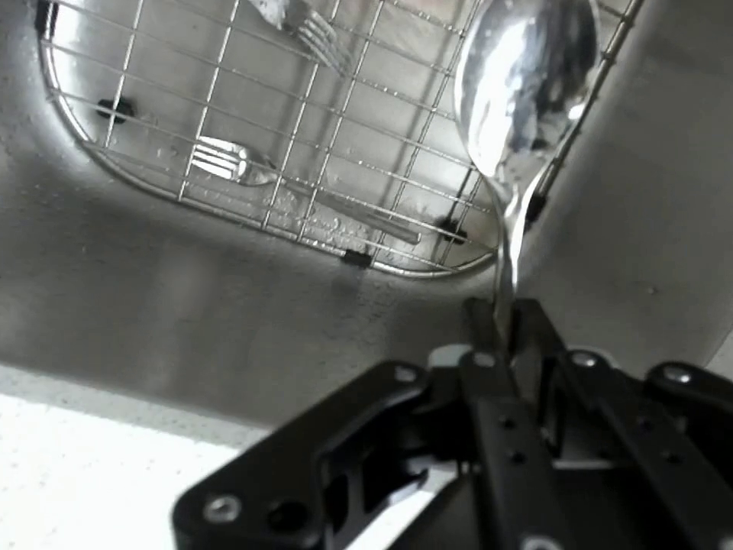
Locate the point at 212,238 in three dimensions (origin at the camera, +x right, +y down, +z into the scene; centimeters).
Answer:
(-10.8, -2.6, 40.4)

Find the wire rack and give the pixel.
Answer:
(340,114)

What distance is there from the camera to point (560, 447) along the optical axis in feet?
0.41

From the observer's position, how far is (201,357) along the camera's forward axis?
0.914 ft

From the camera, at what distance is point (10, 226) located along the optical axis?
30.8cm

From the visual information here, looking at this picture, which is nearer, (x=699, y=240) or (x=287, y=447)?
(x=287, y=447)

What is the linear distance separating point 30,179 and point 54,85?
0.236 feet

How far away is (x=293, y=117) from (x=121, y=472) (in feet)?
0.87

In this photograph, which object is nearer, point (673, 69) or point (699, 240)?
point (699, 240)

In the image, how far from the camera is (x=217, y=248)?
39.7 centimetres

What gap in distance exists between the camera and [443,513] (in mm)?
85

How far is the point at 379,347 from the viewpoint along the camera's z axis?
0.36 meters

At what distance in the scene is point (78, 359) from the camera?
0.806 feet

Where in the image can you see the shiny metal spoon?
(527, 84)

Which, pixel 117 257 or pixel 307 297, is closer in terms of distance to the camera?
pixel 117 257

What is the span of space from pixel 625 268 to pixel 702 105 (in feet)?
0.35

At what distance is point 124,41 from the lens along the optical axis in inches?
14.96

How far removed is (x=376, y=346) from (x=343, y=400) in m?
0.25

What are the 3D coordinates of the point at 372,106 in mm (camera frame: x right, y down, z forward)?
(5, -123, 409)
